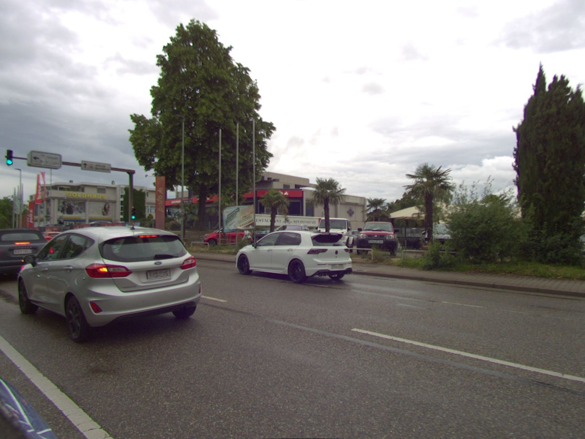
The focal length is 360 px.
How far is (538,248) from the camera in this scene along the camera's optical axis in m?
12.9

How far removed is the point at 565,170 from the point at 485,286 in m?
6.28

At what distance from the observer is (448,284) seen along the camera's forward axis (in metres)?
10.2

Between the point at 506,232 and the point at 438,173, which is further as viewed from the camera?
the point at 438,173

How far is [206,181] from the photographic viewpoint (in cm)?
2901

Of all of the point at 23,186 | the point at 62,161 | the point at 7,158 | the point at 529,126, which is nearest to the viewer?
the point at 529,126

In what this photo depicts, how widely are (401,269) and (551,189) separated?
6046mm

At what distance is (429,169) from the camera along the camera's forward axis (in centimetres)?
1408

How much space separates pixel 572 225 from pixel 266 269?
10.6 meters

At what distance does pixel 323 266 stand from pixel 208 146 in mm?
22242

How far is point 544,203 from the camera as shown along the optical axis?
12.8 meters

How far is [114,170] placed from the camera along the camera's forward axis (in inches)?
1001

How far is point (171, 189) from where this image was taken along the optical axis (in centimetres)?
3473

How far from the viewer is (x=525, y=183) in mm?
13202

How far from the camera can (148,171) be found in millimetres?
31592

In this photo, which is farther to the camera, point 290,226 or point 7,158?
point 290,226

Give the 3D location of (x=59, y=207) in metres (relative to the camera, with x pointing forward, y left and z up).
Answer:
(81.55, 51.08, 2.49)

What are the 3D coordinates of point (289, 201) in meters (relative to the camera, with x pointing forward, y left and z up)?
(20.58, 0.20, 0.97)

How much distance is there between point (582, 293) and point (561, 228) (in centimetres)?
518

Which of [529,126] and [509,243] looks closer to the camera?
[509,243]

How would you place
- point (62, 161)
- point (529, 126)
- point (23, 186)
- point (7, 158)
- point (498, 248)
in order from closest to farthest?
point (498, 248)
point (529, 126)
point (7, 158)
point (62, 161)
point (23, 186)

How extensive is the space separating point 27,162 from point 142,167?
31.8ft

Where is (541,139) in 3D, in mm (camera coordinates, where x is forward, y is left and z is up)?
(12849, -8952, 2812)
